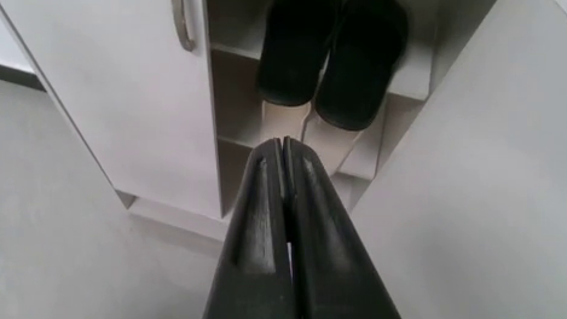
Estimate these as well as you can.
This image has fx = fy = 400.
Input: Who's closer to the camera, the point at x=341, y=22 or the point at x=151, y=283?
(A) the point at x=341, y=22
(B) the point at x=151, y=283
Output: A
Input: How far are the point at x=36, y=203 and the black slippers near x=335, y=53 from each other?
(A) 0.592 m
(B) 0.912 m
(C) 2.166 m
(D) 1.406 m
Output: B
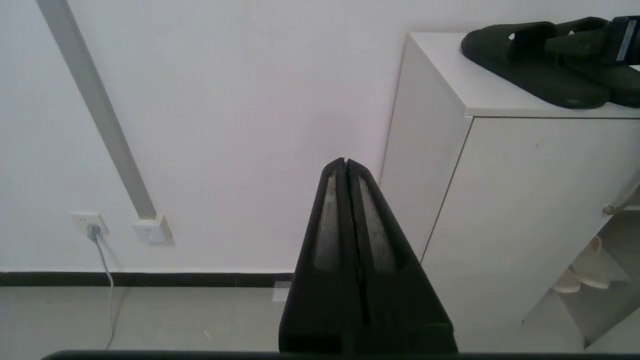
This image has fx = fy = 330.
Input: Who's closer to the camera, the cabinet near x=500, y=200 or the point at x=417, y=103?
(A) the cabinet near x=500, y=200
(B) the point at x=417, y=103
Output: A
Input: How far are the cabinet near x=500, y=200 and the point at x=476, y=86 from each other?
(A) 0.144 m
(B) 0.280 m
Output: A
